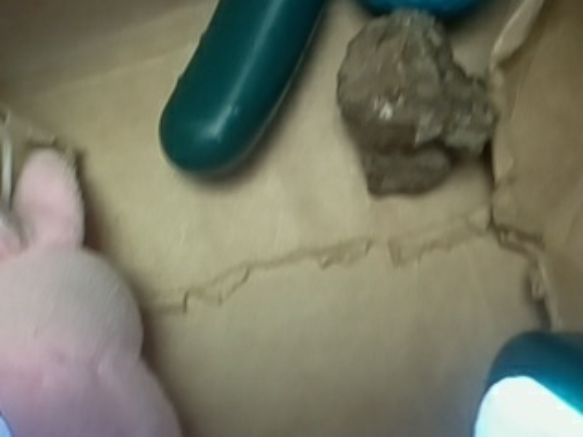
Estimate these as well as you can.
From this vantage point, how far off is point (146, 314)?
14.7 cm
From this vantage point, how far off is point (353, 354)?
14.8 cm
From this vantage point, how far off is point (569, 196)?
15.5 cm
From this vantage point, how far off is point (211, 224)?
15.1 cm
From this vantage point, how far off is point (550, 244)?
15.3 cm
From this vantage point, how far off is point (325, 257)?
15.1 cm
